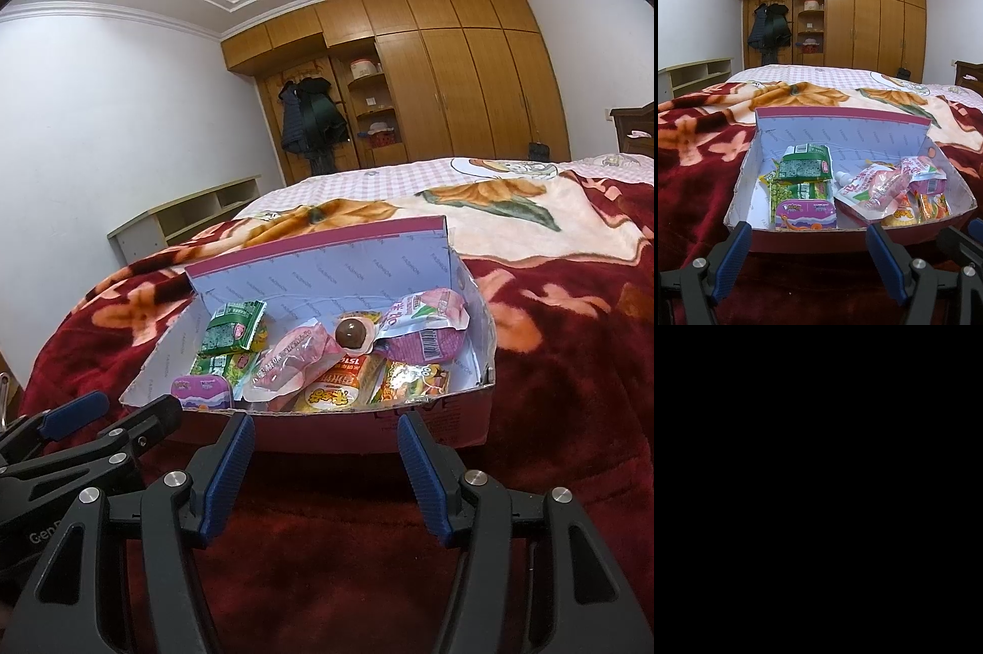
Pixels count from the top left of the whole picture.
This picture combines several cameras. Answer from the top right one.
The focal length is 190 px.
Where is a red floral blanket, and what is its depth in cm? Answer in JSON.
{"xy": [661, 173], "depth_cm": 23.9}
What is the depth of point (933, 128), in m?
0.477
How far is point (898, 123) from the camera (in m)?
0.261
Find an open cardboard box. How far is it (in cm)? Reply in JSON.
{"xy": [840, 136], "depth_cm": 28.2}
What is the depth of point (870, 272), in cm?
16.8
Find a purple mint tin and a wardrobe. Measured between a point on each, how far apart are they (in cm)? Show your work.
Purple mint tin: at (805, 214), depth: about 17.8 cm
Wardrobe: at (878, 19), depth: about 193.4 cm
Offset in the image plane: about 254.3 cm
Depth offset = 193.4 - 17.8 = 175.6 cm
Total distance = sqrt(offset in the image plane^2 + depth offset^2) = sqrt(254.3^2 + 175.6^2) = 309.0 cm
